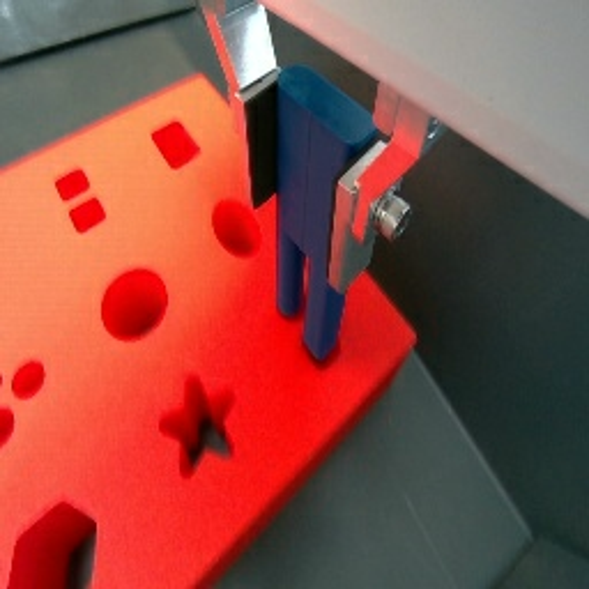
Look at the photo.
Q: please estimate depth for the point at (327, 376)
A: Maybe 18.9 centimeters.
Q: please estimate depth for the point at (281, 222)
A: Maybe 16.5 centimeters.
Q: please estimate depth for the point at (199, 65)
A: Maybe 37.9 centimeters.
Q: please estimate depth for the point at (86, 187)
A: Maybe 24.2 centimeters.
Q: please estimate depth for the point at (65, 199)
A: Maybe 23.4 centimeters.
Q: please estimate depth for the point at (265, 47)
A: Maybe 12.9 centimeters.
